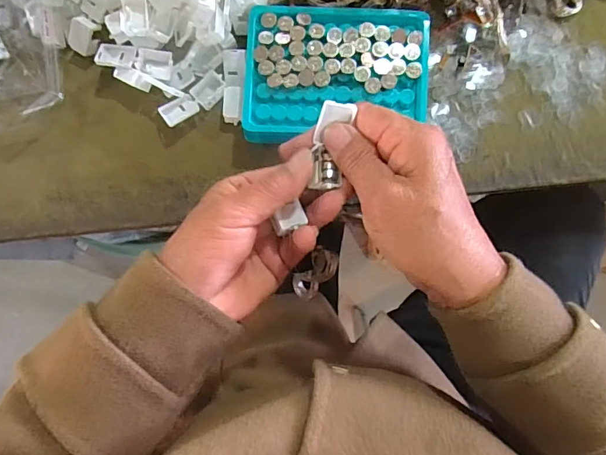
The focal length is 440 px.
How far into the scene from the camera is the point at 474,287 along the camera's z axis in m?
0.225

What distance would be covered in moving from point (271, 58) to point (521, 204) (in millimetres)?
255

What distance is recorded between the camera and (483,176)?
33.9cm

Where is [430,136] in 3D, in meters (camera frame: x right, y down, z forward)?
(0.067, -0.047, 0.234)

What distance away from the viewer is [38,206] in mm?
336

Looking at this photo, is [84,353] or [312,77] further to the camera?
[312,77]

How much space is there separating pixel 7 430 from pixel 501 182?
35.3 centimetres

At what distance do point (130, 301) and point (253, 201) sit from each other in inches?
3.41

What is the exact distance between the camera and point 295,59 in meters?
0.316

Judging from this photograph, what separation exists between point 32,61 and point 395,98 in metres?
0.271

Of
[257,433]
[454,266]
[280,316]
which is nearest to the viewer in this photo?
[257,433]

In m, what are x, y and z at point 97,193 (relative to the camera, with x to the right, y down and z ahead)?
(-0.160, -0.026, 0.338)

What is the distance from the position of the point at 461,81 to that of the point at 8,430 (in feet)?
1.208

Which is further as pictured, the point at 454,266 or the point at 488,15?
the point at 488,15

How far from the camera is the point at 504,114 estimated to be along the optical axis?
343 millimetres

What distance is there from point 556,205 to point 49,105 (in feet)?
1.390

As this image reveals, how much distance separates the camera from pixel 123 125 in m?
0.343

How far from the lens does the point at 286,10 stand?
32.0 centimetres

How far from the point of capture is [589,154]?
1.111ft

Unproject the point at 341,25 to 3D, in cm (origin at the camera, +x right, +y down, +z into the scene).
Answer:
(2.8, -14.4, 31.8)

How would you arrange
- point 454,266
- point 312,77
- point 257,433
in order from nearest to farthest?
point 257,433 < point 454,266 < point 312,77

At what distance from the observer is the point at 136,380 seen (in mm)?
231

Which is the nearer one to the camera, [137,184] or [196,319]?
[196,319]
